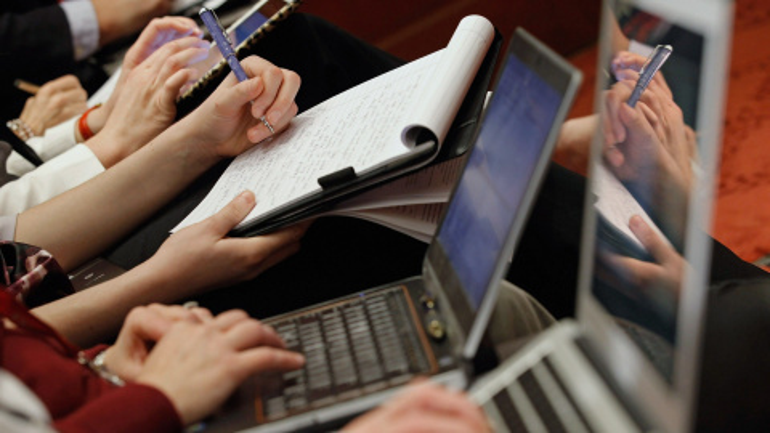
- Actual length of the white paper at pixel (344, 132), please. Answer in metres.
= 0.310
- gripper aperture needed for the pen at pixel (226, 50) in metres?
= 0.010
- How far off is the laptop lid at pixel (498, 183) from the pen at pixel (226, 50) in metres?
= 0.374
